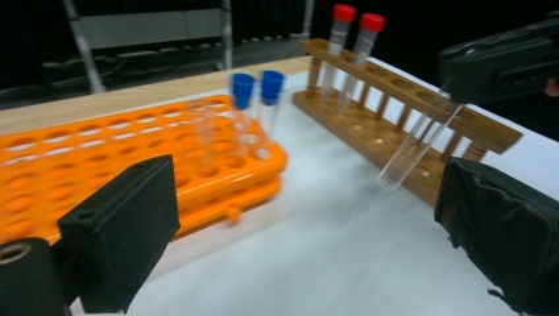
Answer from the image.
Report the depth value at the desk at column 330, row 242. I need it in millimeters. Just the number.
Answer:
230
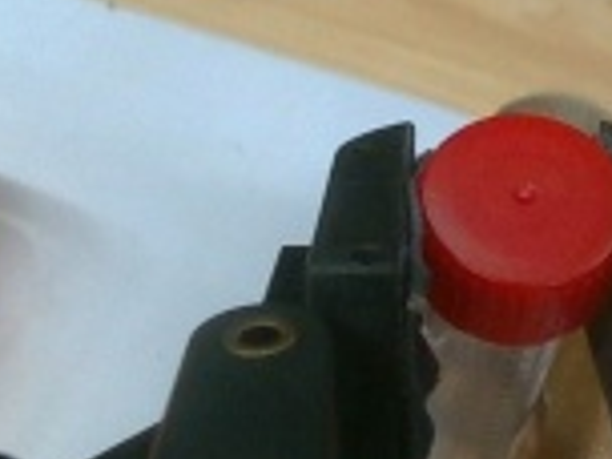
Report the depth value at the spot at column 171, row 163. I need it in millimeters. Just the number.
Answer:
256
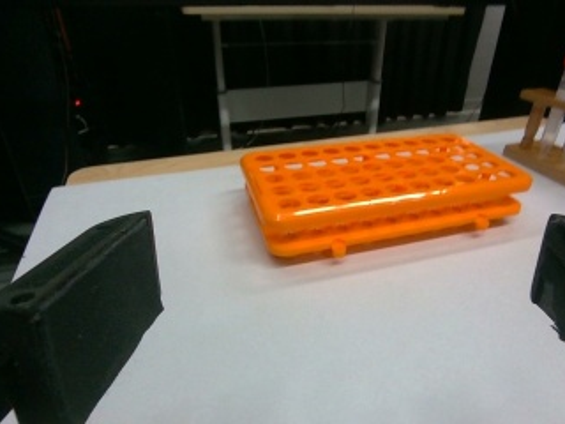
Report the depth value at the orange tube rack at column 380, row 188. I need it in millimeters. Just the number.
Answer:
311
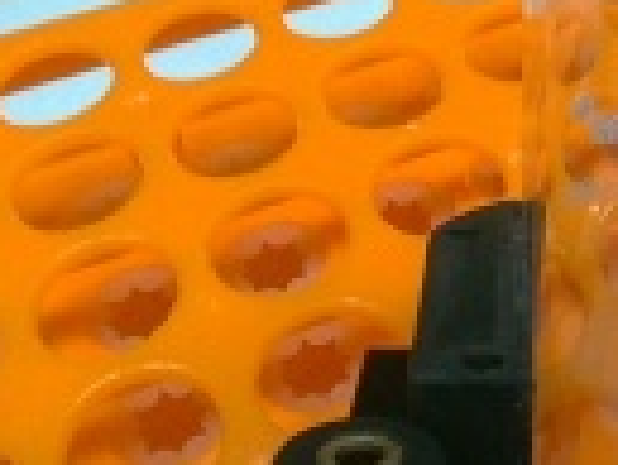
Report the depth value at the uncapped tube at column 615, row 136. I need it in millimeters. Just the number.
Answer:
67
